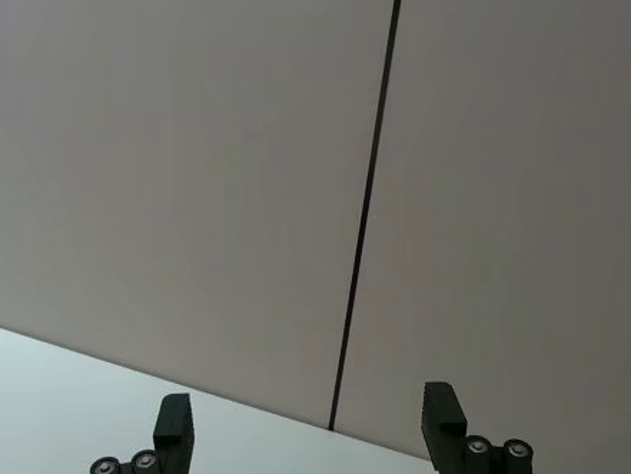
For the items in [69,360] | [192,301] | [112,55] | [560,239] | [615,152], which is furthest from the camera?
[69,360]

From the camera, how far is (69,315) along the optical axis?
1.701ft

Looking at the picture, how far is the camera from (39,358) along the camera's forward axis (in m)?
0.513

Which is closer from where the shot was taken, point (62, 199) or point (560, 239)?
point (560, 239)

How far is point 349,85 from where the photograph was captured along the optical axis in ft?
1.204

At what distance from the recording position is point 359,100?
0.369m

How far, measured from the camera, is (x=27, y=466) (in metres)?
0.398

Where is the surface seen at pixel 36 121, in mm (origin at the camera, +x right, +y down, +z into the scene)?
(-231, -96, 455)

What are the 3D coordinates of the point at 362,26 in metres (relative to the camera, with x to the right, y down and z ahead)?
(0.029, -0.131, 0.352)

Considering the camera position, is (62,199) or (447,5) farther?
(62,199)

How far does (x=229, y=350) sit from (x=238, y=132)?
18.5 centimetres

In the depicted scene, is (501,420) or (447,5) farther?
(501,420)

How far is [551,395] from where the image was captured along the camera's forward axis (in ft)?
1.304

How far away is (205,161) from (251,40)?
0.095 meters

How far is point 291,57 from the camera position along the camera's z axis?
373mm

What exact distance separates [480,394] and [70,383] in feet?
1.132

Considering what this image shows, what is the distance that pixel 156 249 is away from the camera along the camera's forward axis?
0.463 m

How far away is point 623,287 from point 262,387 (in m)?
0.282

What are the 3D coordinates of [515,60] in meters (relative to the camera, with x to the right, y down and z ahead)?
(0.116, -0.102, 0.331)

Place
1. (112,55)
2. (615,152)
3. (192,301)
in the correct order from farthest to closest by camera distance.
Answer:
1. (192,301)
2. (112,55)
3. (615,152)

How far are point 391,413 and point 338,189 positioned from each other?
0.184m

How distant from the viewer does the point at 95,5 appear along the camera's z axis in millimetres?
403

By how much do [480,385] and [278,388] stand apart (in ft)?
0.535
